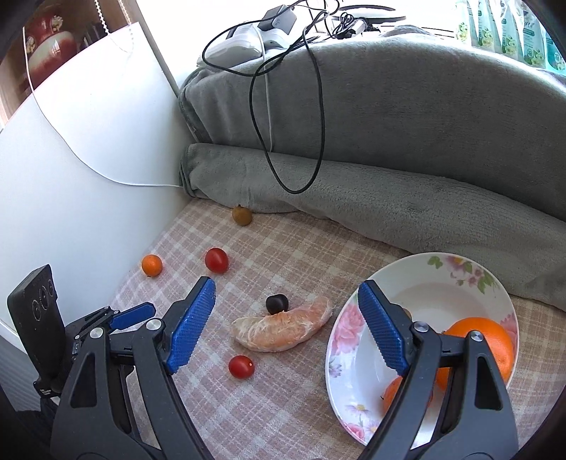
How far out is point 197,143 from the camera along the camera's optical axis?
1.190 ft

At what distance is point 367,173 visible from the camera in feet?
0.677

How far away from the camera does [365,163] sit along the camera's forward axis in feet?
0.732

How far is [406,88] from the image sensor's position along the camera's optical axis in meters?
0.135

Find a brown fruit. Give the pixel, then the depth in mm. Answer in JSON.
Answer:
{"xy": [241, 216], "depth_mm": 305}

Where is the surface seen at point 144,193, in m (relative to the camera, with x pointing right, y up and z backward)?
(-0.265, 0.056, -0.350)

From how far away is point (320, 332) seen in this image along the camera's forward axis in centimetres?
18.9

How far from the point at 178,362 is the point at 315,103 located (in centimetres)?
23.9

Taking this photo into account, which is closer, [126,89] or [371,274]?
[371,274]

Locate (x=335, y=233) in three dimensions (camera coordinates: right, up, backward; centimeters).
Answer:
(6.2, -1.2, -26.1)

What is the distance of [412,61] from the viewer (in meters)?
0.113

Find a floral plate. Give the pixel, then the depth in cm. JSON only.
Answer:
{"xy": [353, 400], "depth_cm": 11.8}

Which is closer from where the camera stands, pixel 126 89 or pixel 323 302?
pixel 323 302

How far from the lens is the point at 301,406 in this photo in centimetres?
14.3

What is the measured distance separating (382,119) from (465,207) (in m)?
0.113

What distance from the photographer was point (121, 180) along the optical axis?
30.6cm

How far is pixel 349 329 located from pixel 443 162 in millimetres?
174

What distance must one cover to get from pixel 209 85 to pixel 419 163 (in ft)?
0.993
